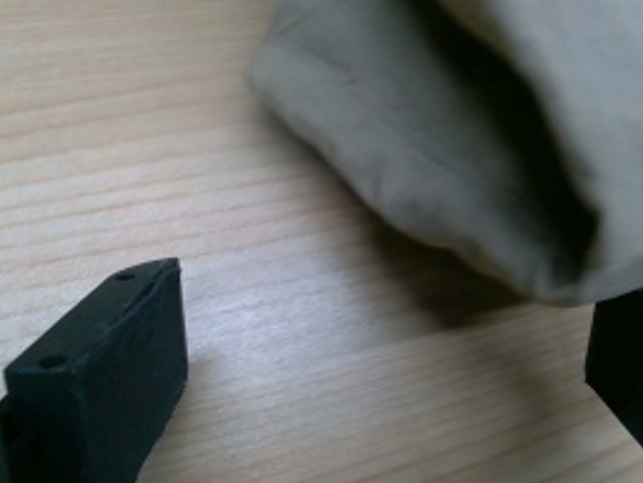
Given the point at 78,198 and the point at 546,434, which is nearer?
the point at 546,434

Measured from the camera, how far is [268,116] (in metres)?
0.145

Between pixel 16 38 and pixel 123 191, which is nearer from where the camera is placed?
pixel 123 191

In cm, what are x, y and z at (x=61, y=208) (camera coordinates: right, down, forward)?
(-6.0, -0.7, 12.7)

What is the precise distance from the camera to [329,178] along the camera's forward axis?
136mm

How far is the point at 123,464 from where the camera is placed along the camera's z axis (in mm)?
72

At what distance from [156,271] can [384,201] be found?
0.128 feet

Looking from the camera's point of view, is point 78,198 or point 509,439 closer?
point 509,439

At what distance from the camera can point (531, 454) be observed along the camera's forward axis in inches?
4.08

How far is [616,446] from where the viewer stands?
10.5 centimetres

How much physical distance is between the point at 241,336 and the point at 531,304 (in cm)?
6.6

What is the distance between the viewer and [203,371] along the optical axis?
0.109 meters

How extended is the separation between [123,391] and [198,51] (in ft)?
0.370

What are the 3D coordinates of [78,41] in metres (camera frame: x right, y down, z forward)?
(-0.068, -0.056, 0.156)

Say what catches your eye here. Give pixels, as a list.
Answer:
- tan cloth (604, 123)

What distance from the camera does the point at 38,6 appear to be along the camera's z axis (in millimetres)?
163

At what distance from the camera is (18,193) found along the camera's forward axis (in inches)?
5.04

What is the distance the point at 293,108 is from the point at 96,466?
0.069m
